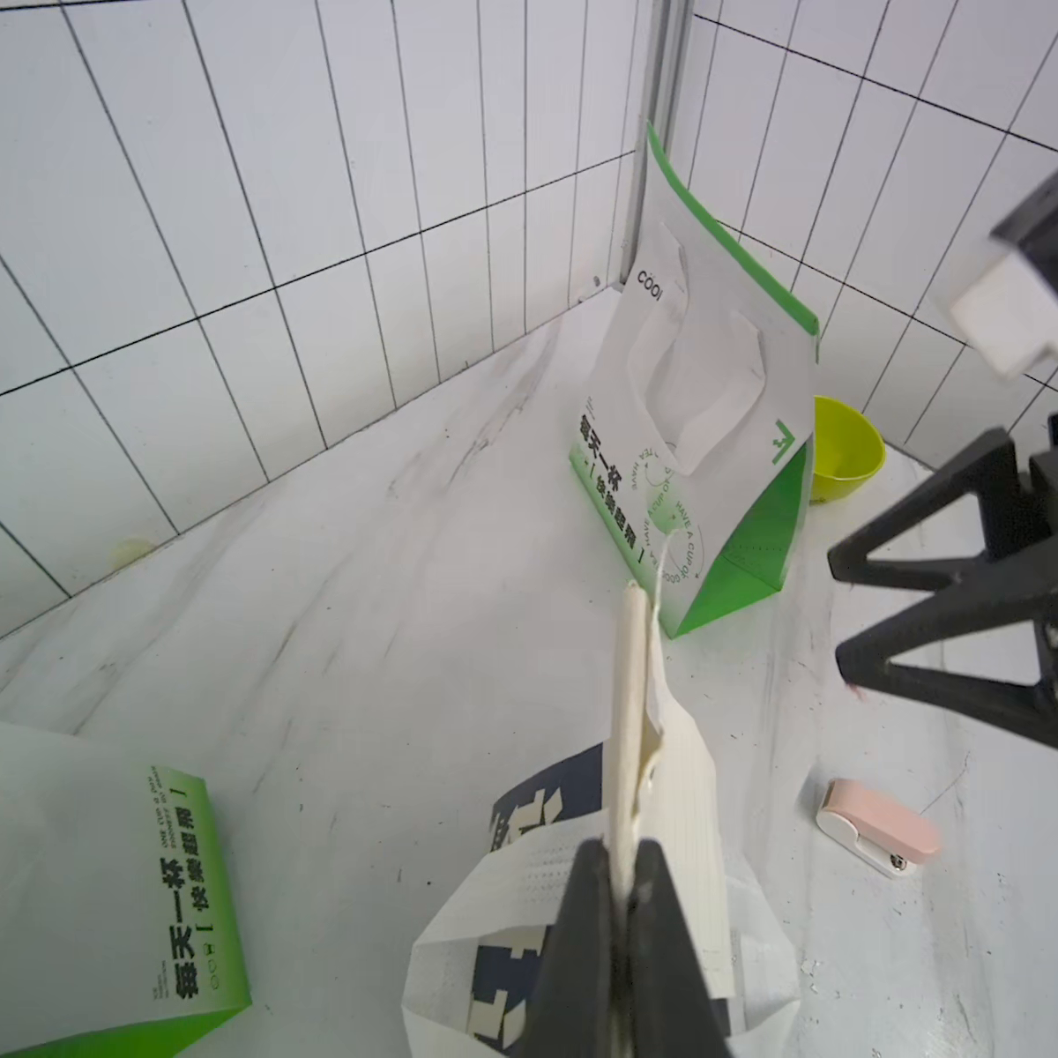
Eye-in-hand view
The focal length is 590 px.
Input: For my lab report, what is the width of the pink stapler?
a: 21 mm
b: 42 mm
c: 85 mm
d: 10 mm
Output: b
